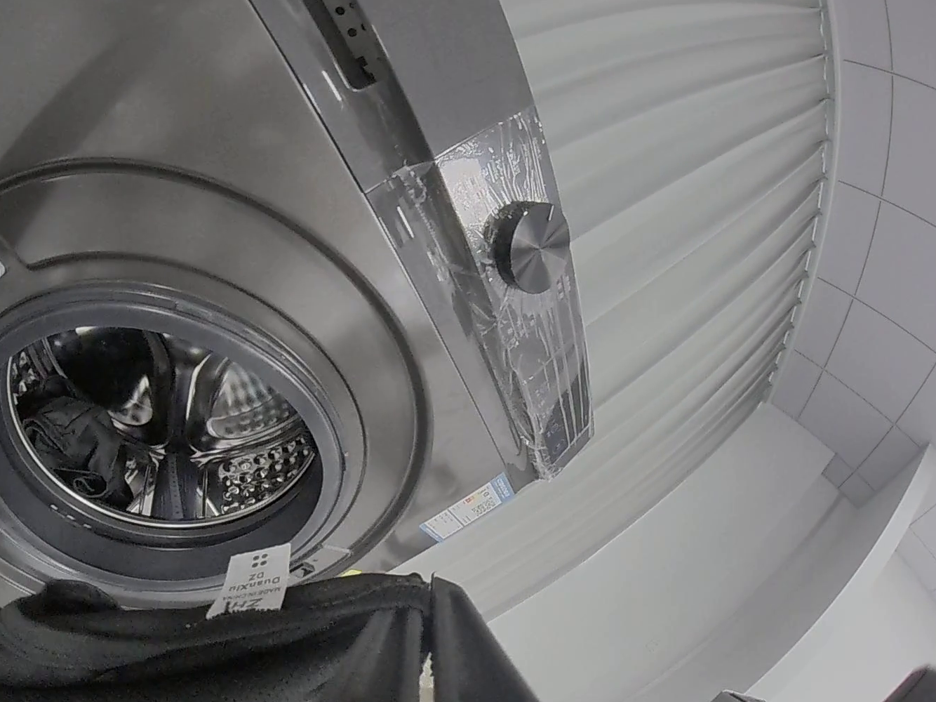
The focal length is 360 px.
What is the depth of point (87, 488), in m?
0.309
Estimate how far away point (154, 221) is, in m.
0.152
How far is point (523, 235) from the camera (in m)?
0.206
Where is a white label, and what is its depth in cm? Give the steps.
Location: (495, 493)
Endpoints: (428, 534), (509, 484)
Span in the image = √((509 − 428)² + (534 − 484)²) = 95 px
Real span ≈ 11.0 cm
Depth = focal length × real span ÷ span in the image = 360 × 11.0 ÷ 95 = 41.7 cm
